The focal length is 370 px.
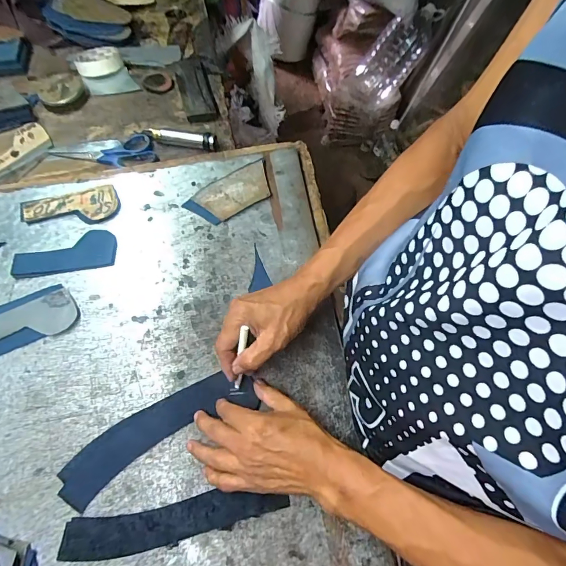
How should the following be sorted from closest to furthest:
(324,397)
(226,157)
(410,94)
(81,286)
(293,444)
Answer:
(293,444) → (324,397) → (81,286) → (226,157) → (410,94)

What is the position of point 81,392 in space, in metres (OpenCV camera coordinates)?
(-0.236, 0.128, 0.438)

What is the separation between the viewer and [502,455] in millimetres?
230

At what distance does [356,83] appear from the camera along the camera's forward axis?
160.7 centimetres

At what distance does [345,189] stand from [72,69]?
113.5cm

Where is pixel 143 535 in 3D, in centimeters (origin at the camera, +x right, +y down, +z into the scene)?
(-14.1, 25.5, 37.8)

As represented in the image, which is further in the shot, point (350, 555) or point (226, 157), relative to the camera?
point (226, 157)

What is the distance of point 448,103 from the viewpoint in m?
1.650

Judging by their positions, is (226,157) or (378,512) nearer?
(378,512)

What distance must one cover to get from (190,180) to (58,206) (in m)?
0.191

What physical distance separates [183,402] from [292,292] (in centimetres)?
18.2

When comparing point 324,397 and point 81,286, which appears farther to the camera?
point 81,286

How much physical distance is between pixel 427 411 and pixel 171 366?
298mm

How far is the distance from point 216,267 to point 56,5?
2.232ft

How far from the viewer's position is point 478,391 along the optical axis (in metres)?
0.245

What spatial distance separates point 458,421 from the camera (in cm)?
25.7

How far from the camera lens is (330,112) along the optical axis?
1.829 meters

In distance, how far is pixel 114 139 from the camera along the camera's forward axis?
0.635 meters

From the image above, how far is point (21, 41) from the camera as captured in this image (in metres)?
0.710

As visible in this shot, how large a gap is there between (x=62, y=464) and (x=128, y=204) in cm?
34.1

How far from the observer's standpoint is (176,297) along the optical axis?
489 millimetres

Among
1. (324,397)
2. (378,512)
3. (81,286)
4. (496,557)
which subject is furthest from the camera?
(81,286)

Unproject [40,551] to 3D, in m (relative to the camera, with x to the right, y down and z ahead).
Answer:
(-0.240, 0.266, 0.372)
